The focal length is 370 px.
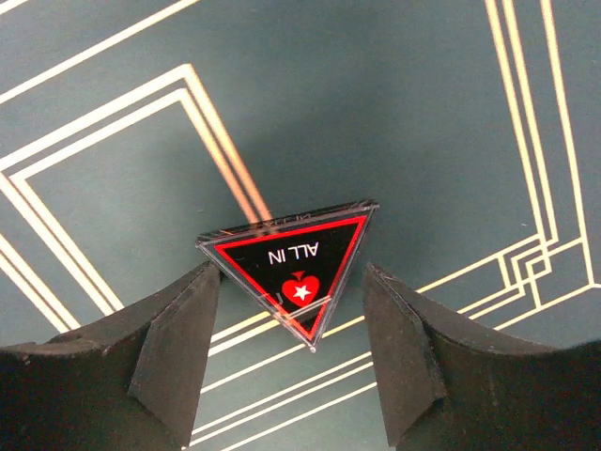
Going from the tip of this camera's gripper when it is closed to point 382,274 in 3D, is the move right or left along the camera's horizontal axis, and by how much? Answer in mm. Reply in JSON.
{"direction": "right", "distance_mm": 32}

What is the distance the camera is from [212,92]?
0.413 ft

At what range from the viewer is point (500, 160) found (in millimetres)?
147

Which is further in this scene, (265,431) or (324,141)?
(265,431)

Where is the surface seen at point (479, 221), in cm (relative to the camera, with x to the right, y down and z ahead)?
(7.7, -0.1, 15.6)

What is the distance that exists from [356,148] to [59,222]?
4.46 inches

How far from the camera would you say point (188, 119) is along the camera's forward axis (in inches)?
5.04

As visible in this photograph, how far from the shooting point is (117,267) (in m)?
0.144

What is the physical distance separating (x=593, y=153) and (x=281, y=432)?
0.190 m

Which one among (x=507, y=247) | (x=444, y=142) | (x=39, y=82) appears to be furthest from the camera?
(x=507, y=247)

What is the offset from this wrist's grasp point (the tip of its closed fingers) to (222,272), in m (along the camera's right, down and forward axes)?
(-0.028, 0.001, 0.001)

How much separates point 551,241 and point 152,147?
0.172 meters

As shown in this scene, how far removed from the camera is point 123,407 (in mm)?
67

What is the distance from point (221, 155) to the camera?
0.439 ft

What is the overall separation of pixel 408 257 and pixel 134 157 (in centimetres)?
11.5

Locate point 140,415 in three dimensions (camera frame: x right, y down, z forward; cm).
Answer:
(-3.2, 3.9, 7.4)

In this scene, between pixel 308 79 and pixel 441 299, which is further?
pixel 441 299

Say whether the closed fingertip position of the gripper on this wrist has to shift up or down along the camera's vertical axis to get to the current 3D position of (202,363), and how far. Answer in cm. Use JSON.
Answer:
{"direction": "down", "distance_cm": 2.7}

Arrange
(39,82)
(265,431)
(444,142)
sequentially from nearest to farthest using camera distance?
(39,82) < (444,142) < (265,431)

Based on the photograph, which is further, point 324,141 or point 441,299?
point 441,299

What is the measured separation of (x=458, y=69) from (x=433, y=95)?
12 mm

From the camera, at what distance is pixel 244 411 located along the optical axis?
17.7cm

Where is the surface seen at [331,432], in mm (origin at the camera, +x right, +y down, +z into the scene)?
(17, 108, 190)

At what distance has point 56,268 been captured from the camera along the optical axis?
0.463ft

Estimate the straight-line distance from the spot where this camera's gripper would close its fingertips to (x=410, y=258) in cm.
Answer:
5.2

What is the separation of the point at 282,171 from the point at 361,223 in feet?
0.116

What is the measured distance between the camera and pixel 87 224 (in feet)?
0.448
